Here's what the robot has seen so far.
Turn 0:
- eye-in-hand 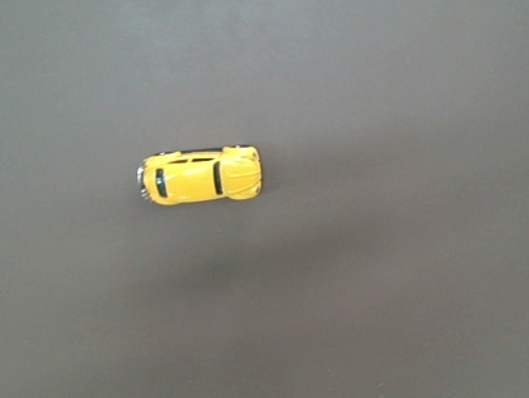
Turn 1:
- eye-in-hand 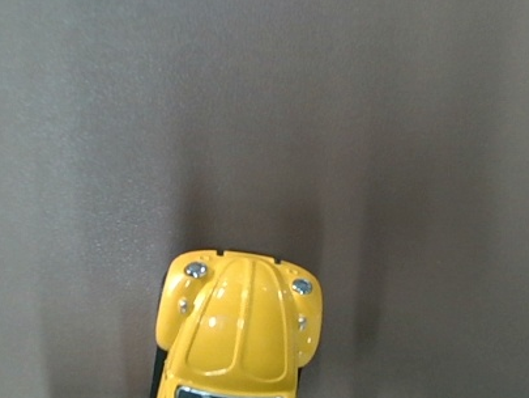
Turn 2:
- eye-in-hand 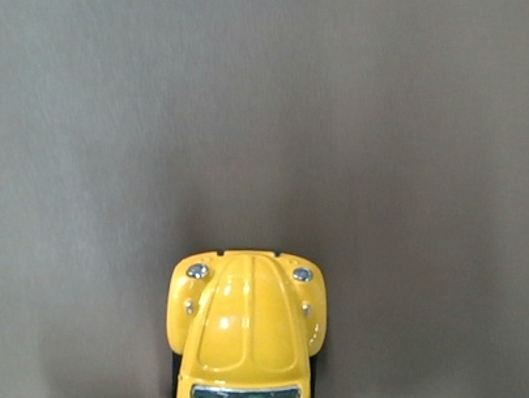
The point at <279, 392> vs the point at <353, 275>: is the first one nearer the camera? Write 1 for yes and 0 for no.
1
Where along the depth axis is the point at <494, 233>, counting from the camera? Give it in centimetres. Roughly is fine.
Around 17 centimeters.
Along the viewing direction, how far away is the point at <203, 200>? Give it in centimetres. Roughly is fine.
It's 16 centimeters away.
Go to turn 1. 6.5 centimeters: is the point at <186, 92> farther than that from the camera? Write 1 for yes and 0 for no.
1
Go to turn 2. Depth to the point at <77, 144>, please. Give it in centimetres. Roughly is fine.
Roughly 16 centimeters from the viewpoint.
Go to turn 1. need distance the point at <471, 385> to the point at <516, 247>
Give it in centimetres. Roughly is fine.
I get 5 centimeters.
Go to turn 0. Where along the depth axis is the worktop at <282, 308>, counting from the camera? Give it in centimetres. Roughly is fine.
That's 51 centimeters.
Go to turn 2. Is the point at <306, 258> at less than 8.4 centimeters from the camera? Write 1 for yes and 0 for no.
0
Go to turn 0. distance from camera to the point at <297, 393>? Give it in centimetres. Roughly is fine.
Approximately 54 centimeters.
